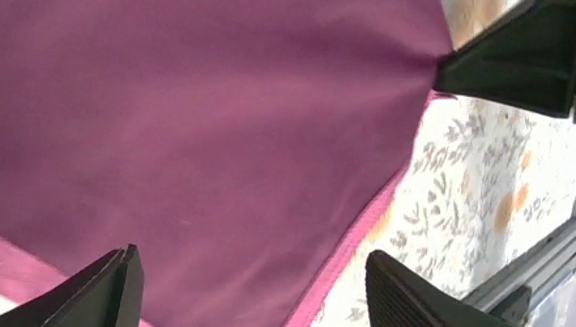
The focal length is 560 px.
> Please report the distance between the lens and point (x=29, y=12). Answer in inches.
6.5 in
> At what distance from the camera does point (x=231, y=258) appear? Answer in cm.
25.8 cm
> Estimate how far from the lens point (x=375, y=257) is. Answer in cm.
14.2 cm
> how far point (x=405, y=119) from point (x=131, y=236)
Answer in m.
0.184 m
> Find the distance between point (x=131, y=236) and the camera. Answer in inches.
8.4 in
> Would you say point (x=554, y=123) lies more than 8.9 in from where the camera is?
yes
